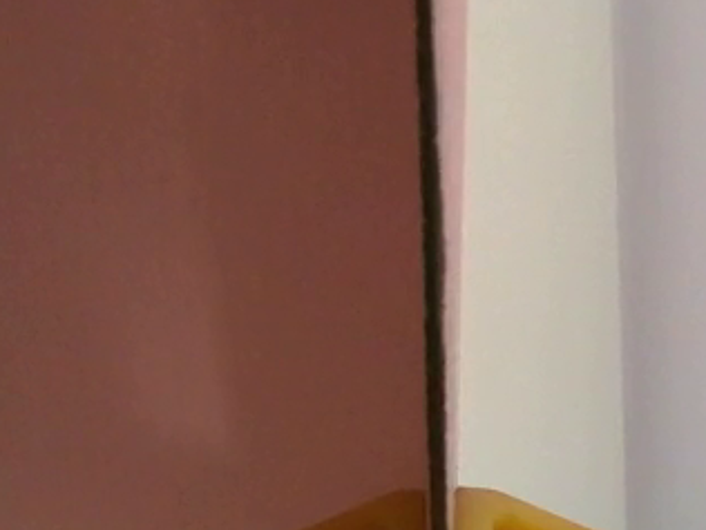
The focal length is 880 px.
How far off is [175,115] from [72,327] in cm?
3.5

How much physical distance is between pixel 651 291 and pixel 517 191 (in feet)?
0.820

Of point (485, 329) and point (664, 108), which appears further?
point (664, 108)

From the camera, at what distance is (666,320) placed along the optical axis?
1.915 ft

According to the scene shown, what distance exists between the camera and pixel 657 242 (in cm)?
56.3

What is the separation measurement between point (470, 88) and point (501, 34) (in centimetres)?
3.5

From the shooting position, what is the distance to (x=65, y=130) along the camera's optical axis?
0.121 meters

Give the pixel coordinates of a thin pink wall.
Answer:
(132, 108)

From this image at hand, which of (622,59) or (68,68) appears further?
(622,59)

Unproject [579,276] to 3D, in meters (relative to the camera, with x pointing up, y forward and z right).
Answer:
(-0.006, 0.467, 0.123)

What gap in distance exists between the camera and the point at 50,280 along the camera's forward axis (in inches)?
5.02

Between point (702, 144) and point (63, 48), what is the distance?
48.0 centimetres

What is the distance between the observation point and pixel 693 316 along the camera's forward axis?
570mm

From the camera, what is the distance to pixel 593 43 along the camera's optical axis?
17.84 inches

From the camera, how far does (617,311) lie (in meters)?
0.538

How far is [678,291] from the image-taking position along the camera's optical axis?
1.870 feet

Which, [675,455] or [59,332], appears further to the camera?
[675,455]

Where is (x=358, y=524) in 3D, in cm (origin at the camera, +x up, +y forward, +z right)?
(-2.4, 8.4, 0.1)
